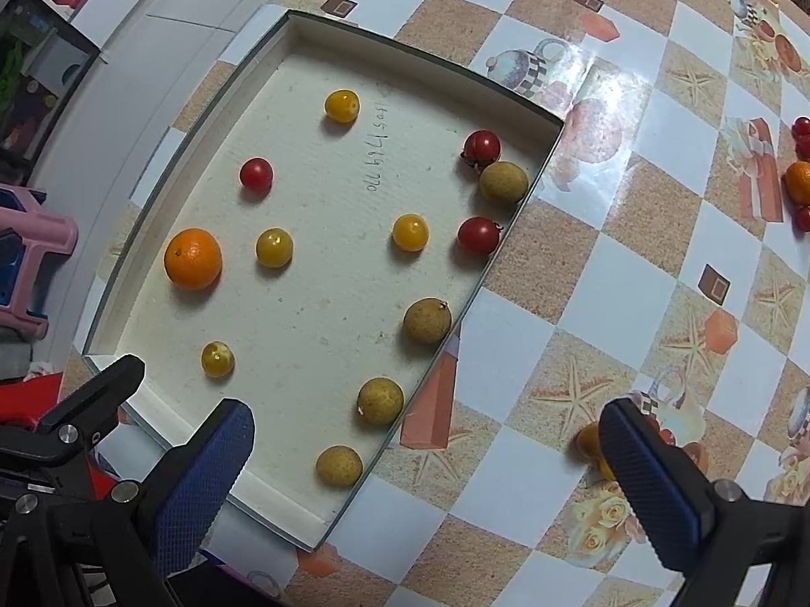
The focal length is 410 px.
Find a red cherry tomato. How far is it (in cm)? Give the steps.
Pixel: (477, 235)
Endpoints: (459, 228), (497, 241)
Size in the image = sqrt((497 - 459)**2 + (241 - 228)**2) = 40 px
Actual size ~ 2.3 cm
Distance = focal length * actual size / size in the image = 410 * 2.3 / 40 = 23.6 cm
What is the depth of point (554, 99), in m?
0.253
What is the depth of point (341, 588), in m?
0.221
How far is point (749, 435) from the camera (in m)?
0.216
